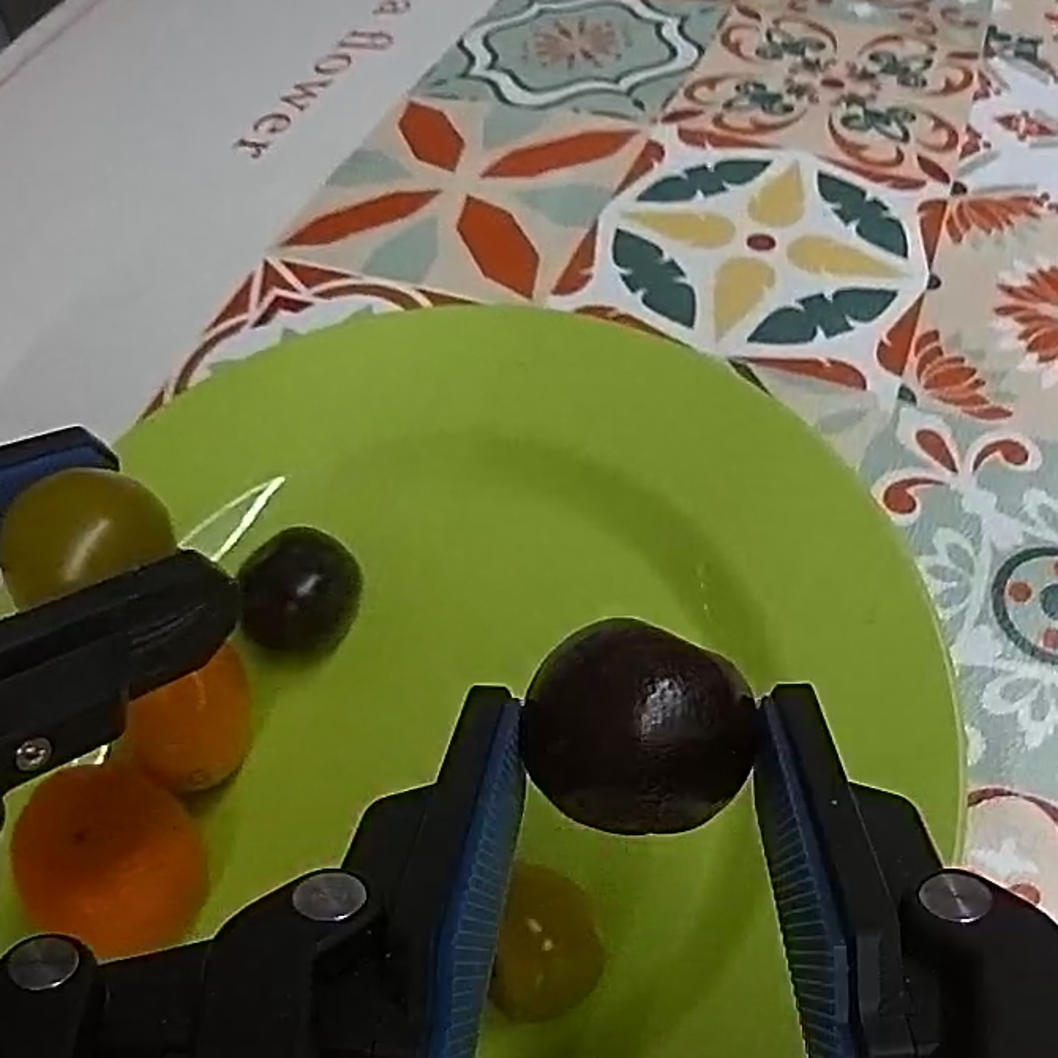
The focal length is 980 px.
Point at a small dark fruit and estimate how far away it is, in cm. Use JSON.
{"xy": [299, 594], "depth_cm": 19.2}
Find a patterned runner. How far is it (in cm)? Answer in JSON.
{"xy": [864, 78], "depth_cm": 32.9}
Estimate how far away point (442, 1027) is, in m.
0.069
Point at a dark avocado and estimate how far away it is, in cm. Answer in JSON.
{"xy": [643, 749], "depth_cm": 11.1}
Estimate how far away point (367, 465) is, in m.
0.228
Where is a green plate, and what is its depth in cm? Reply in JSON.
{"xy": [627, 472], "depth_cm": 21.7}
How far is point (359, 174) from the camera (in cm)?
31.5
